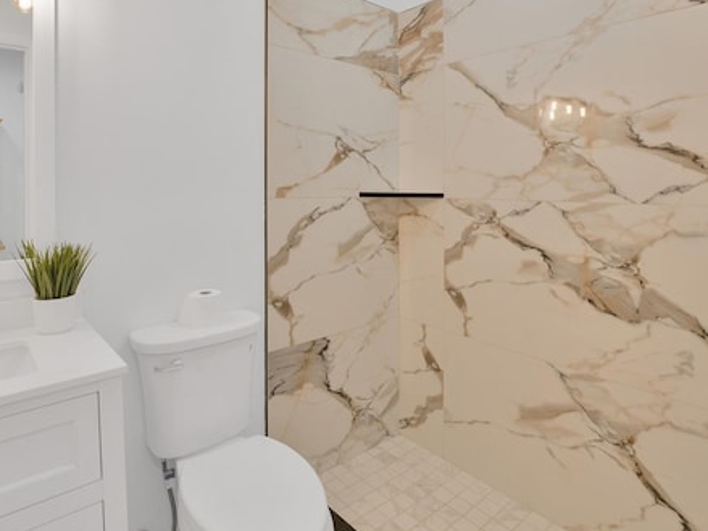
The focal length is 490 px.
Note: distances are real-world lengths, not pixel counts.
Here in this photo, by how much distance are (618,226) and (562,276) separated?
27 centimetres

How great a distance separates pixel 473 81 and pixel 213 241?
1269 millimetres

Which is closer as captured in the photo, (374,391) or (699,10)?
(699,10)

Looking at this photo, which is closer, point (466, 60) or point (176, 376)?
point (176, 376)

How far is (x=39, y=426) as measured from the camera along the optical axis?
985 mm

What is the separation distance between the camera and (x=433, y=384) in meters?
2.39

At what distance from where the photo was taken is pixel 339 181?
2155 mm

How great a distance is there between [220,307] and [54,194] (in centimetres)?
61

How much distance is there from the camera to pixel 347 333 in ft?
7.41

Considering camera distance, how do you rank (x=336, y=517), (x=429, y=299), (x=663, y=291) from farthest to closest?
(x=429, y=299), (x=336, y=517), (x=663, y=291)

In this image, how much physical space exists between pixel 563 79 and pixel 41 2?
1.74 meters

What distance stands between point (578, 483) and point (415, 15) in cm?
209

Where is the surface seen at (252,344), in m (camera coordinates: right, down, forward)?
(-0.35, 0.27, 1.69)

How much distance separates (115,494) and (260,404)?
88 cm

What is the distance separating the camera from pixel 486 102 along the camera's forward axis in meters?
2.05

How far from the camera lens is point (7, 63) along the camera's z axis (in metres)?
1.32

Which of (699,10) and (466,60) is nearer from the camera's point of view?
(699,10)

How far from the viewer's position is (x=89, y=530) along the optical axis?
42.3 inches

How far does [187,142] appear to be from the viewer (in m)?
1.65

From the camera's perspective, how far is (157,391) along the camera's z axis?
1.51m

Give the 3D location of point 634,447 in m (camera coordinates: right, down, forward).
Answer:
(0.95, 0.62, 1.76)

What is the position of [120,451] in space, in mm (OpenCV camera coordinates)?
(-530, 419, 1095)

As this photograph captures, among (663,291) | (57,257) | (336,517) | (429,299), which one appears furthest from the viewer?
(429,299)
